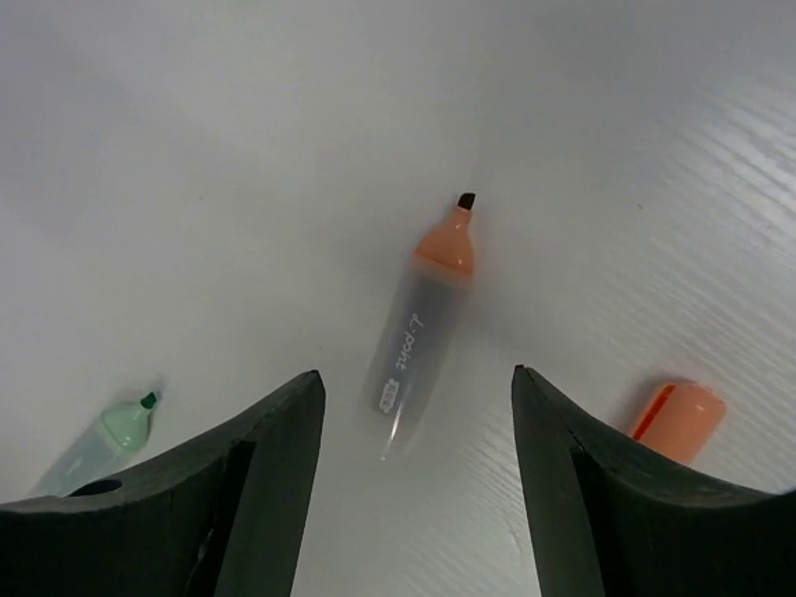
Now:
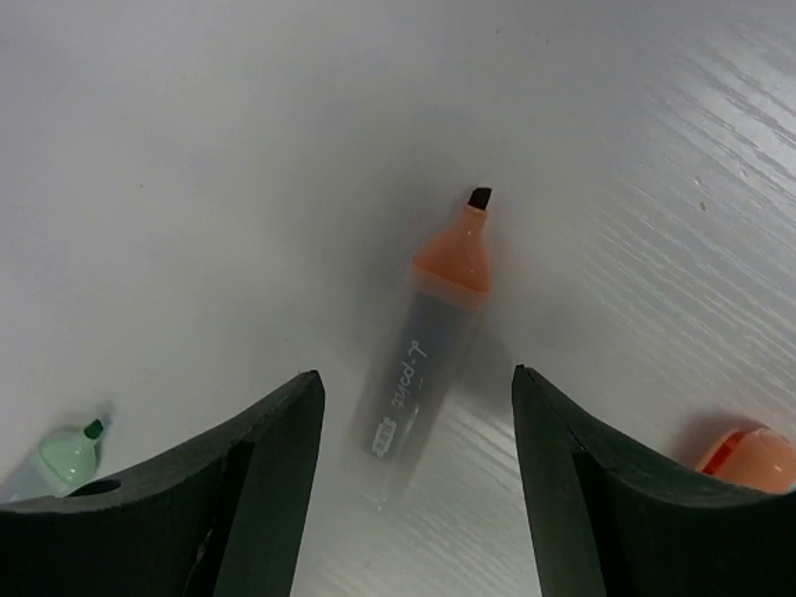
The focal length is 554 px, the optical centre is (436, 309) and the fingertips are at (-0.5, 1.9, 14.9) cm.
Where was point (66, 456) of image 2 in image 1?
[124, 423]
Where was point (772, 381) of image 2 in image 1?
[702, 346]
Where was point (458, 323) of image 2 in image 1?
[450, 299]
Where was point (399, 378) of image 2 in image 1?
[402, 345]
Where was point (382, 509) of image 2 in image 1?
[387, 459]
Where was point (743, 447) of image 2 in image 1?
[675, 395]
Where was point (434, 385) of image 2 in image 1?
[430, 350]
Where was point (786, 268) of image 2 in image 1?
[707, 254]
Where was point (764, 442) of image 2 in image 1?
[691, 390]
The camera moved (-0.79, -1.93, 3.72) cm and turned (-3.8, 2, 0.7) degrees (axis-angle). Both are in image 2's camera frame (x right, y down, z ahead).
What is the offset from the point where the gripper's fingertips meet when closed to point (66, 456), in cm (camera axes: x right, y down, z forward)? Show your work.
Same point in image 1: (124, 423)
Lens distortion: small
With the camera's turn undone = (124, 423) rotated by (3.8, -2, -0.7) degrees = (103, 391)
Disparity in y = 391 − 456 = -65 px
Pixels from centre = 391 − 309 = 82 px
Depth = (focal length × move down − pixels from centre × move ahead) ÷ disparity = (554 × (-1.93) − 82 × 3.72) ÷ (-65) = (-1069.22 − 305.04) ÷ (-65) = -1374.26 ÷ (-65) = 21.1 cm
Right of the camera ≈ -14.3 cm
Down from the camera ≈ 5.7 cm
Offset = (right, down, depth) − fingertips = (-14.3, 5.7, 21.1) − (-0.5, 1.9, 14.9) = (-13.8, 3.8, 6.2) cm
Between the fingers? no
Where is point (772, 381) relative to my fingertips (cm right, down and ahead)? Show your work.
Same point in image 1: (702, 346)
Lens distortion: small
With the camera's turn undone = (702, 346) rotated by (3.8, -2, -0.7) degrees = (678, 306)
Disparity in x = 678 − 772 = -94 px
Pixels from centre = 678 − 436 = 242 px
Depth = (focal length × move right − pixels from centre × move ahead) ÷ disparity = (554 × (-0.79) − 242 × 3.72) ÷ (-94) = (-437.66 − 900.24) ÷ (-94) = -1337.9 ÷ (-94) = 14.2 cm
Right of the camera = (x − centre x) × depth ÷ focal length = (772 − 436) × 14.2 ÷ 554 = 8.6 cm
Down from the camera = (y − centre y) × depth ÷ focal length = (381 − 309) × 14.2 ÷ 554 = 1.8 cm
Offset = (right, down, depth) − fingertips = (8.6, 1.8, 14.2) − (-0.5, 1.9, 14.9) = (9.1, -0.1, -0.7) cm
Between the fingers? no
